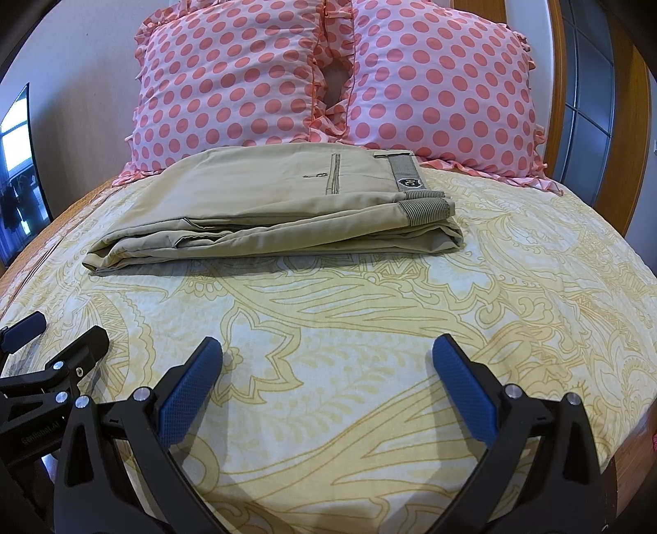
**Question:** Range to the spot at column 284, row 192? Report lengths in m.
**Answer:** about 0.214 metres

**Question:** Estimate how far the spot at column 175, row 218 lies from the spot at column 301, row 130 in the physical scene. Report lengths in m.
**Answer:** about 0.312 metres

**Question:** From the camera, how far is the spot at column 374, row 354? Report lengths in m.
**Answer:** about 0.113 metres

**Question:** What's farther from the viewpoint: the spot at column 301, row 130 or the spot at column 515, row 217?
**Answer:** the spot at column 301, row 130

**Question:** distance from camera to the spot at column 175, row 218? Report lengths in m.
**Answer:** about 0.155 metres

